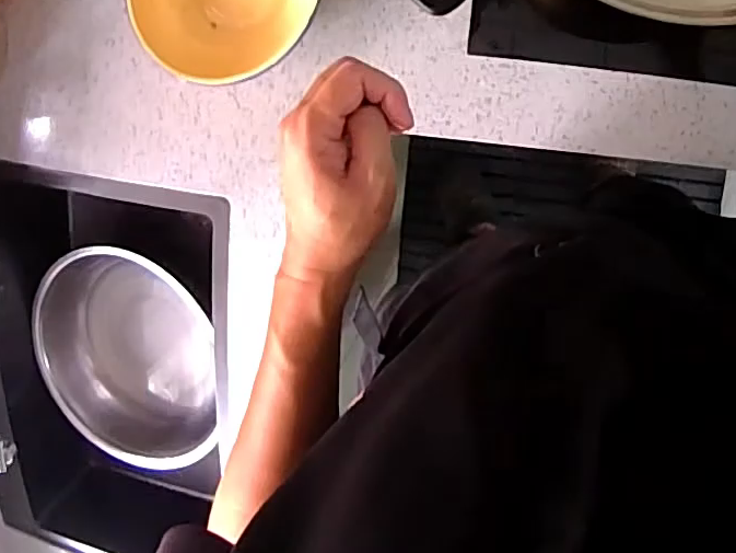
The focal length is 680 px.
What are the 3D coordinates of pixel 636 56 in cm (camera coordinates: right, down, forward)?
(33.7, -27.7, 77.6)

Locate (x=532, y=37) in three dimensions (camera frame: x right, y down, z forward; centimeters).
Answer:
(19.3, -28.6, 75.5)

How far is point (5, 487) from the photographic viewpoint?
960mm

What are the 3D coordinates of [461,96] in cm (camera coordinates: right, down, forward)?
(8.9, -17.5, 63.6)

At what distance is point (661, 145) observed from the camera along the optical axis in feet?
2.02

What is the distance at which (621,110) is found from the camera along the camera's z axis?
0.61 metres

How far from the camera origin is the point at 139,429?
1.02m

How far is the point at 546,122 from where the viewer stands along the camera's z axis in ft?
2.06

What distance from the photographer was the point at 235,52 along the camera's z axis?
0.67 metres

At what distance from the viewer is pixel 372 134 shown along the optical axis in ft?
1.26

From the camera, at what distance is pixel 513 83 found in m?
0.62

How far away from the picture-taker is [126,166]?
730 millimetres
